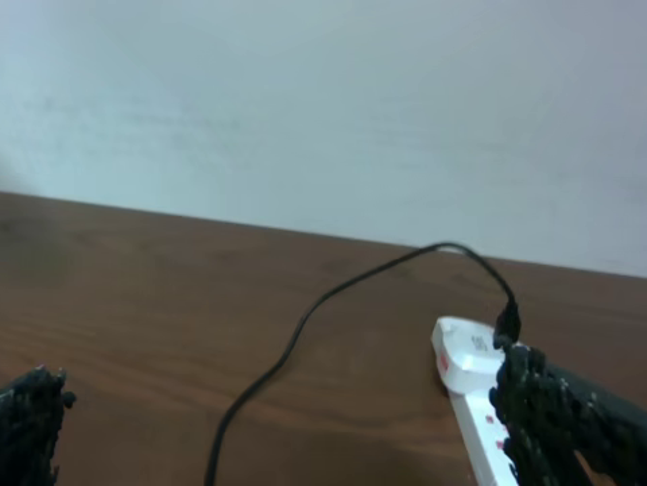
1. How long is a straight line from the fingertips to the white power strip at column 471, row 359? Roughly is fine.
11 in
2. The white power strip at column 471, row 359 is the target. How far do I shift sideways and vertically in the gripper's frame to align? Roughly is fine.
6 in to the right, 6 in down
